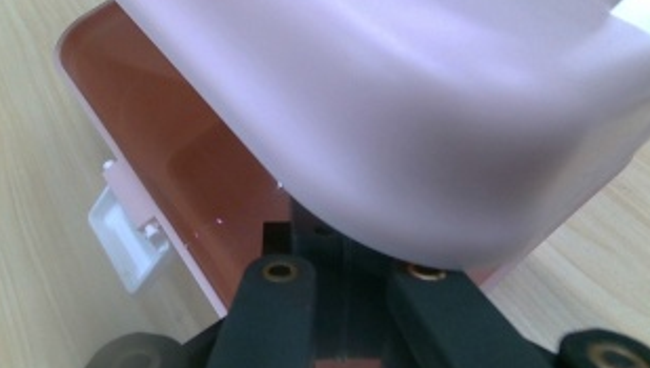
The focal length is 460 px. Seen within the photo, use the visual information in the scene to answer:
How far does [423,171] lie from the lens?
0.235ft

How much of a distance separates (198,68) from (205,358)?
60 millimetres

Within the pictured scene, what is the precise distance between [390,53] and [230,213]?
245mm

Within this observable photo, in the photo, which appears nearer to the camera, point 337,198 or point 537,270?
point 337,198

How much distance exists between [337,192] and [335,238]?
11 millimetres

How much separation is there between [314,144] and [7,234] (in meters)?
0.33

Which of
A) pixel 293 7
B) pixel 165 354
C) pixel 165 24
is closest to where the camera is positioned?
pixel 165 354

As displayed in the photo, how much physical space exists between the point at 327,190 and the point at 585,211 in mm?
253

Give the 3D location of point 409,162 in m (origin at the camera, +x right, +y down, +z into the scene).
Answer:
(0.013, -0.003, 0.072)

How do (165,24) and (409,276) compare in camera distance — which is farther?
(165,24)

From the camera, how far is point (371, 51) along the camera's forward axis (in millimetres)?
70

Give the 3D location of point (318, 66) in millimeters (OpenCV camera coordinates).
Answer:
(-1, -20, 76)

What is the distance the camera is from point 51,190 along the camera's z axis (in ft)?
1.06

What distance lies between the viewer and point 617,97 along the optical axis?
71 mm

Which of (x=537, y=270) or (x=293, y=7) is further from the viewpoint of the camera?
(x=537, y=270)

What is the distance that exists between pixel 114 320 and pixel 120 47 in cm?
16.6

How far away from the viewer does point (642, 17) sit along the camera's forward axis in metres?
0.08

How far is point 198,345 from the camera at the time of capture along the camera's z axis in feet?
0.21

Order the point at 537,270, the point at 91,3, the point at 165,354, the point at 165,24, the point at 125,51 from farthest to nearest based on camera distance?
the point at 91,3 → the point at 537,270 → the point at 125,51 → the point at 165,24 → the point at 165,354

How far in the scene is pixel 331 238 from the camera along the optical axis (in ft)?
0.28

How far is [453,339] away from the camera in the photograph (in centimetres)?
6.0

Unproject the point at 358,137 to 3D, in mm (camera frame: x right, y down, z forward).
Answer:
(5, -8, 75)

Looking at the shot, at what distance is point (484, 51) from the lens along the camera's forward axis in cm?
6.7
